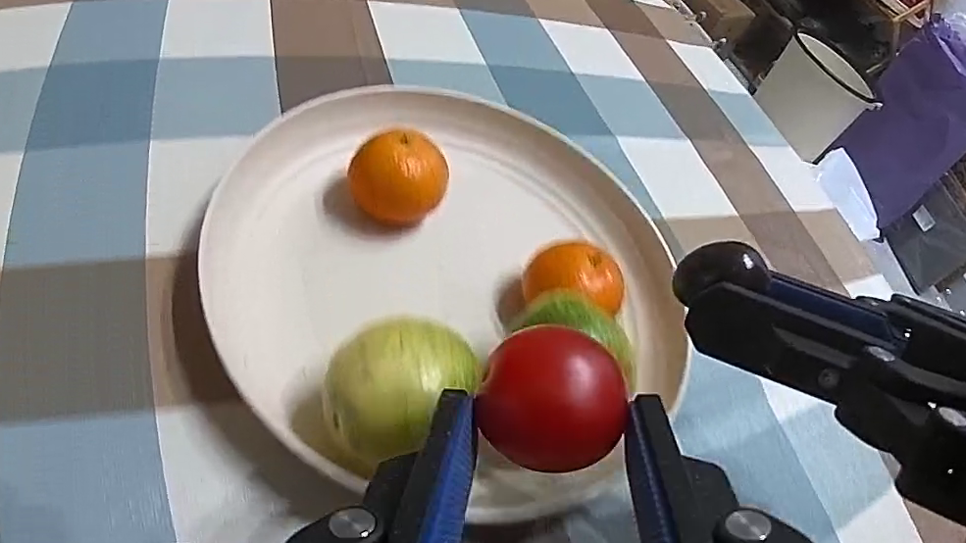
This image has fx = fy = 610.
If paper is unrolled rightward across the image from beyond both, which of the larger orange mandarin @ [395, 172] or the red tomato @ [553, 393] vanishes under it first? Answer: the larger orange mandarin
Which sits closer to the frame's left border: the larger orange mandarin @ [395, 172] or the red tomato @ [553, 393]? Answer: the larger orange mandarin
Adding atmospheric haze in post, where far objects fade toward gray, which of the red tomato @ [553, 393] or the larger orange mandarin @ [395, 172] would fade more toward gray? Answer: the larger orange mandarin
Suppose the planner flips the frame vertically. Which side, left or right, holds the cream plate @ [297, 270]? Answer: left
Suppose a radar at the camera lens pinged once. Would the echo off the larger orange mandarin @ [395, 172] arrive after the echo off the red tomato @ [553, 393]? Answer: yes
